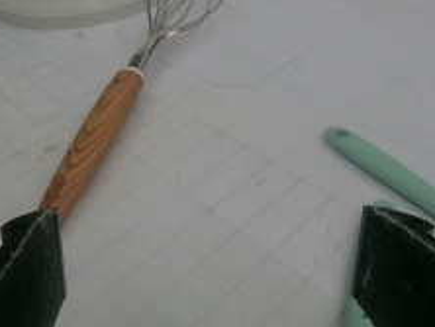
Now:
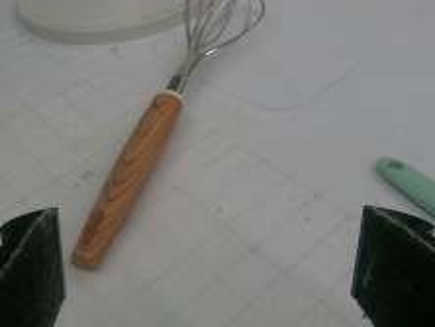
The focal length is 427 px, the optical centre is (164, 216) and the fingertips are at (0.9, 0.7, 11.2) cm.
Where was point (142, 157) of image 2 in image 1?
[102, 127]
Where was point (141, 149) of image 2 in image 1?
[102, 120]
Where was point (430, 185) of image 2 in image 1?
[373, 151]
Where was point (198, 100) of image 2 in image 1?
[159, 79]
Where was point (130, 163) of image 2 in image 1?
[91, 133]
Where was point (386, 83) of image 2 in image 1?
[336, 62]
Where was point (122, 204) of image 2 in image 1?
[83, 171]
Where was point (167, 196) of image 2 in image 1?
[128, 165]
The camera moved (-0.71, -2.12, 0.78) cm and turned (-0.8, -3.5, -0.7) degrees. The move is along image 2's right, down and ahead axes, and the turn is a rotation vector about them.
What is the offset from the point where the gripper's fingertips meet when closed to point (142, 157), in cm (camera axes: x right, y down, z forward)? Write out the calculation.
Same point in image 1: (102, 127)
Lens distortion: small
With the camera's turn undone = (102, 127) rotated by (0.8, 3.5, 0.7) degrees = (129, 121)
Disparity in y = 121 - 157 = -36 px
Pixels from centre = 121 - 216 = -95 px
Depth = (focal length * move down - pixels from centre * move ahead) / disparity = (427 * (-2.12) - (-95) * 0.78) / (-36) = (-905.24 - (-74.1)) / (-36) = -831.14 / (-36) = 23.1 cm
Right of the camera = (x - centre x) * depth / focal length = (142 - 164) * 23.1 / 427 = -1.2 cm
Down from the camera = (y - centre y) * depth / focal length = (157 - 216) * 23.1 / 427 = -3.2 cm
Offset = (right, down, depth) - fingertips = (-1.2, -3.2, 23.1) - (0.9, 0.7, 11.2) = (-2.1, -3.9, 11.9) cm
Would the fingertips close on that exact spot? no
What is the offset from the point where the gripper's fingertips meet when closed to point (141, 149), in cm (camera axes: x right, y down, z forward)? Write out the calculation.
Same point in image 1: (102, 120)
Lens distortion: small
With the camera's turn undone = (102, 120) rotated by (0.8, 3.5, 0.7) degrees = (129, 114)
Disparity in y = 114 - 149 = -35 px
Pixels from centre = 114 - 216 = -102 px
Depth = (focal length * move down - pixels from centre * move ahead) / disparity = (427 * (-2.12) - (-102) * 0.78) / (-35) = (-905.24 - (-79.56)) / (-35) = -825.68 / (-35) = 23.6 cm
Right of the camera = (x - centre x) * depth / focal length = (141 - 164) * 23.6 / 427 = -1.3 cm
Down from the camera = (y - centre y) * depth / focal length = (149 - 216) * 23.6 / 427 = -3.7 cm
Offset = (right, down, depth) - fingertips = (-1.3, -3.7, 23.6) - (0.9, 0.7, 11.2) = (-2.2, -4.4, 12.4) cm
Would the fingertips close on that exact spot? no
